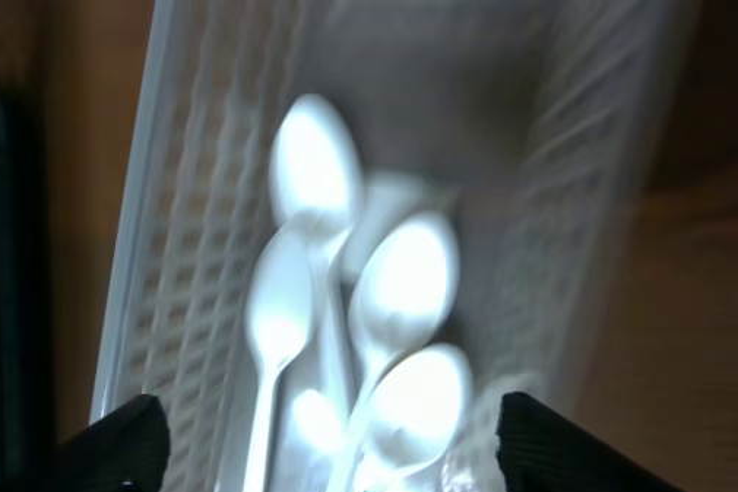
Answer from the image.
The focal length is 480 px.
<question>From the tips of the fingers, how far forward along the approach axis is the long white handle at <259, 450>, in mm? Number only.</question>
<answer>94</answer>
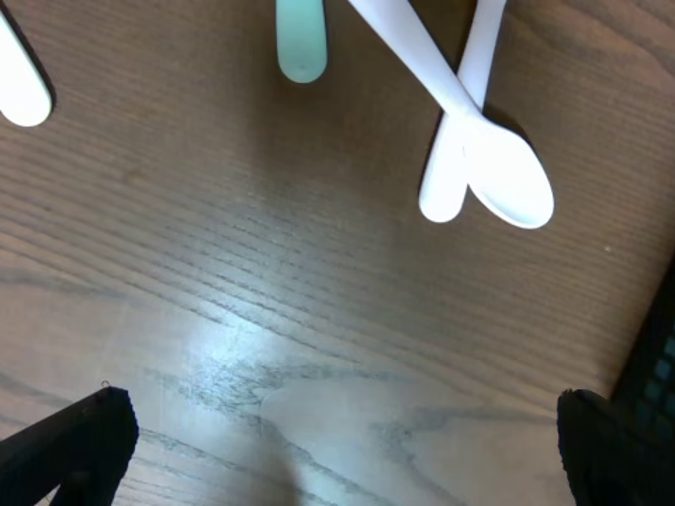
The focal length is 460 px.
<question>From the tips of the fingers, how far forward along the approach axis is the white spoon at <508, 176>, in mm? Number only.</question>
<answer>140</answer>
